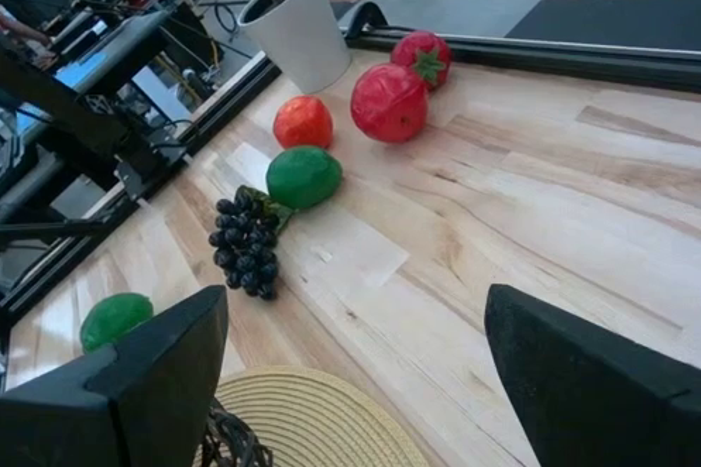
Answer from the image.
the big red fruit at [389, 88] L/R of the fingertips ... right
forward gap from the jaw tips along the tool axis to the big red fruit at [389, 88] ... 38 centimeters
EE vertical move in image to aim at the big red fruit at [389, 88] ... up
